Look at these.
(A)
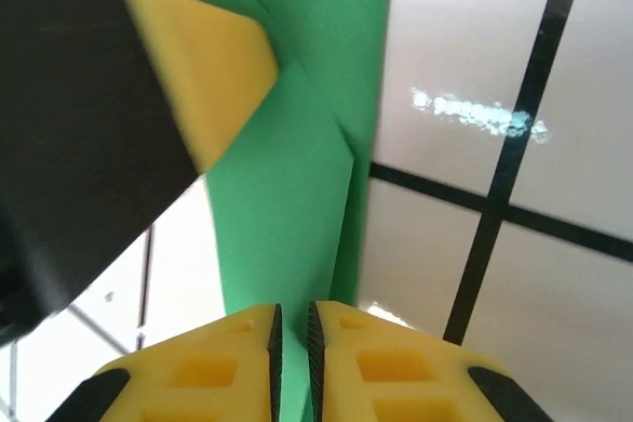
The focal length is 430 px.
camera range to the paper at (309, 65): 10.3 centimeters
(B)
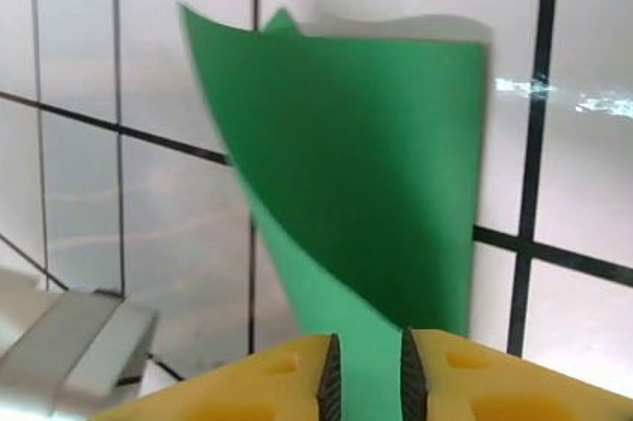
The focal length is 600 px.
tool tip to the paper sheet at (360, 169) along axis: 7.5 centimeters
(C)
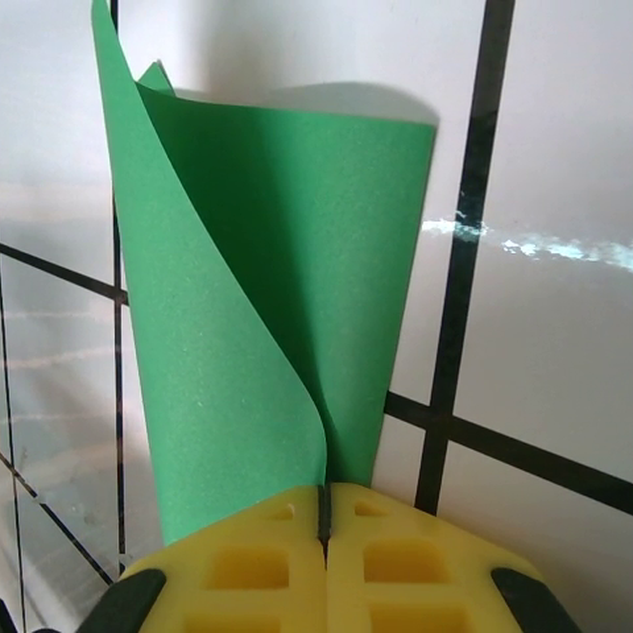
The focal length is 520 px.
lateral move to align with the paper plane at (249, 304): left: 1.3 centimeters
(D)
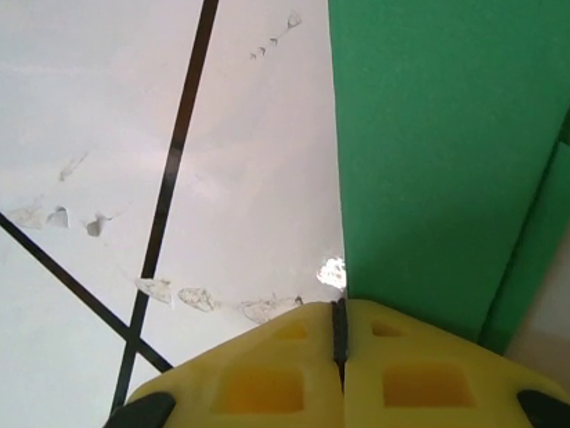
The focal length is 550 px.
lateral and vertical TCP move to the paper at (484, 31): right: 1.7 centimeters, up: 5.4 centimeters
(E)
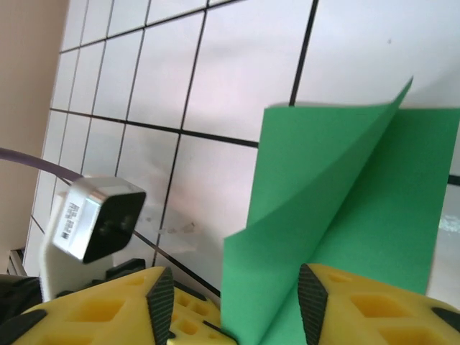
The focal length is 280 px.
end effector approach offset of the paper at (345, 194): 4.7 centimeters
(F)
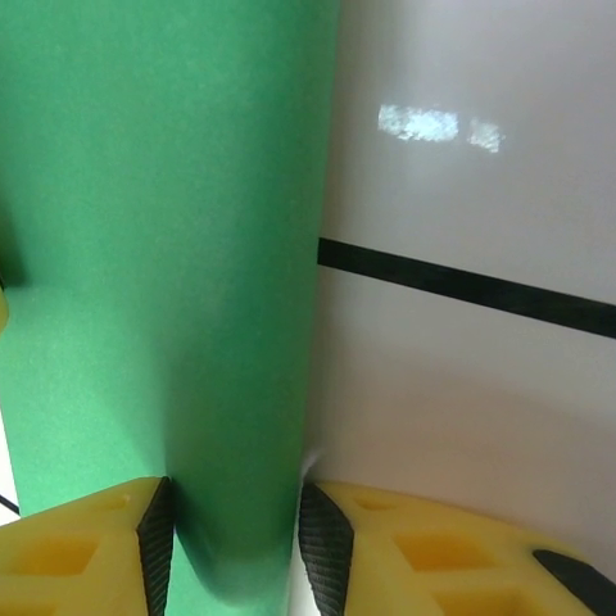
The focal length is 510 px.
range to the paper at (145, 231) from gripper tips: 5.2 centimeters
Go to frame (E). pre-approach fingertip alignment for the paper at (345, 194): right: 5.2 centimeters, up: 0.5 centimeters
